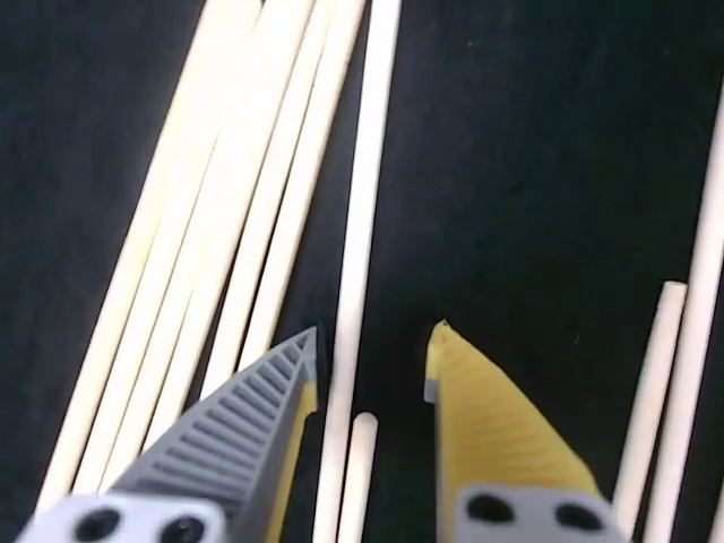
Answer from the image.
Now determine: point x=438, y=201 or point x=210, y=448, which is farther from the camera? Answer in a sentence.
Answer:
Depth comparison of point x=438, y=201 and point x=210, y=448: the farther is point x=438, y=201.
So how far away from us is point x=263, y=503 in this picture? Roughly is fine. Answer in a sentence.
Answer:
Judging by eye, point x=263, y=503 is 9 cm from the camera.
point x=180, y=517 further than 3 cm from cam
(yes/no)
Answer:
Yes
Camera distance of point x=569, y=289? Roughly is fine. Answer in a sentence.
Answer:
Seen from the camera, point x=569, y=289 lies at a depth of 14 cm.
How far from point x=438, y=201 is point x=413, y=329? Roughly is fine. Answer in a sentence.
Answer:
The straight-line distance between point x=413, y=329 and point x=438, y=201 is 4 cm.
